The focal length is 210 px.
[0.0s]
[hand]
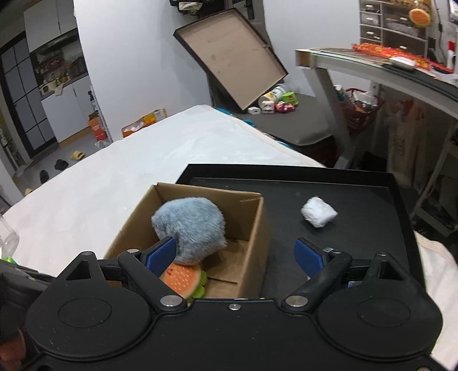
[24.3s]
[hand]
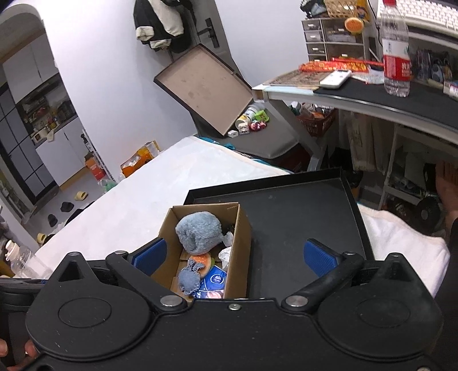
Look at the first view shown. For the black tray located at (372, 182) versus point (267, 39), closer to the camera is the black tray located at (372, 182).
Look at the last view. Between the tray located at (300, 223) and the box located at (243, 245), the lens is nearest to the box.
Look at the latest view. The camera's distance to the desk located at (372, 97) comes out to 31.8 cm.
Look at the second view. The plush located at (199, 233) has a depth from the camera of 36.2 cm.
